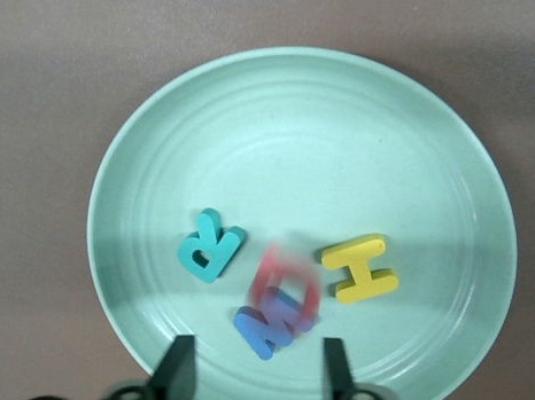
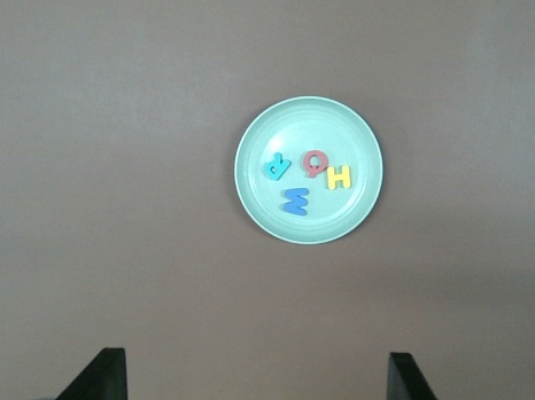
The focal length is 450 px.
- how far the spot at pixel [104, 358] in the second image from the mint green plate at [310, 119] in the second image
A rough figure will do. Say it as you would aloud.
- fifty-one centimetres
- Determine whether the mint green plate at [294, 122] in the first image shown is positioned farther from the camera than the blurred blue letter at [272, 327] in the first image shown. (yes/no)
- no
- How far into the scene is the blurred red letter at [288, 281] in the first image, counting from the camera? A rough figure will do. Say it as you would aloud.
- twenty-three centimetres
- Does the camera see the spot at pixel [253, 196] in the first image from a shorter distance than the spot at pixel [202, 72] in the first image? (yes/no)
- no
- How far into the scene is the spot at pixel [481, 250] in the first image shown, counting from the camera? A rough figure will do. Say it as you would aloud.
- twenty centimetres
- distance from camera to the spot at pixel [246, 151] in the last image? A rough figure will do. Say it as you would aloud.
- sixty-one centimetres
